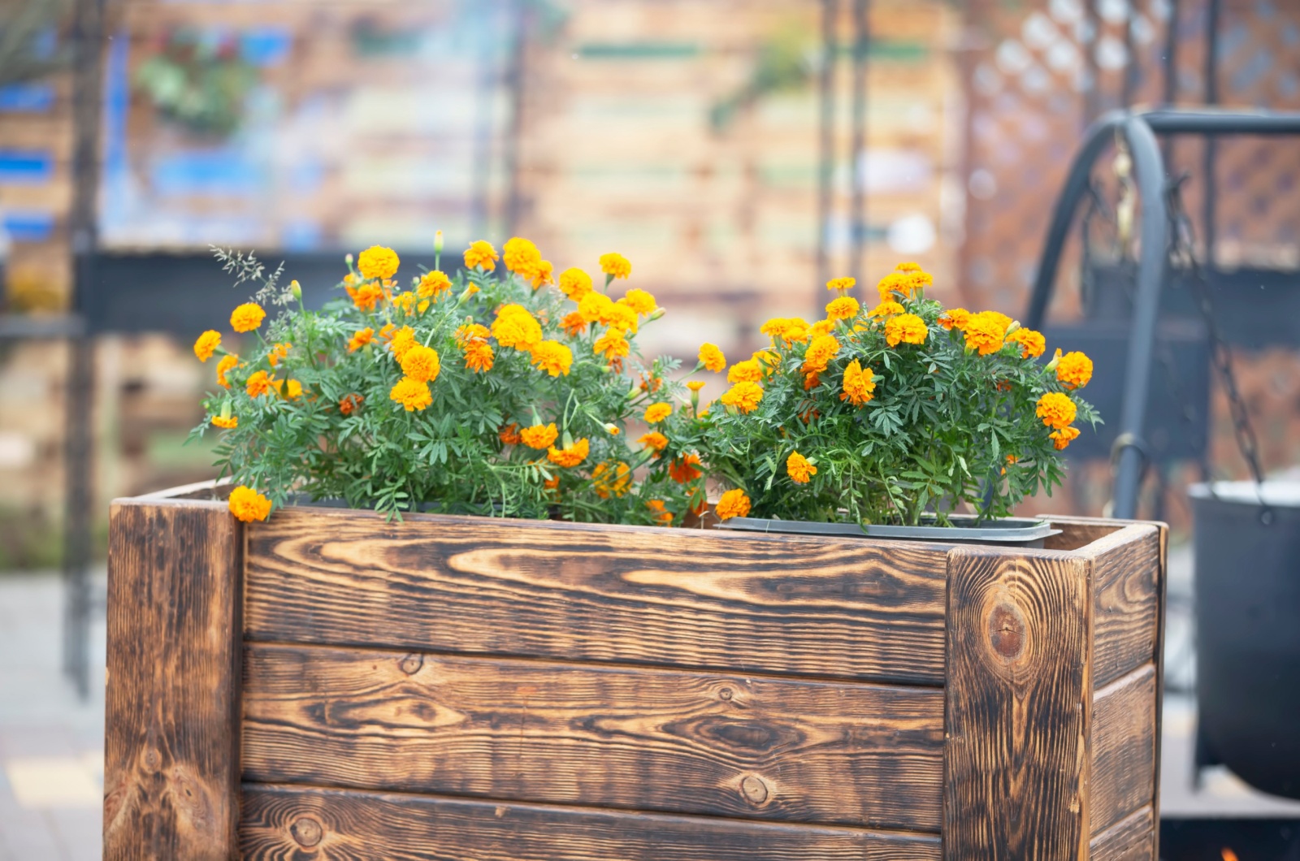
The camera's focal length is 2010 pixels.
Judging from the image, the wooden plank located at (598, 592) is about 68 centimeters long.
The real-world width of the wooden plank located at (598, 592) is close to 13 centimeters.
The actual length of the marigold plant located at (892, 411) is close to 39 centimeters.
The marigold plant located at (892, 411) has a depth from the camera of 202 centimeters.
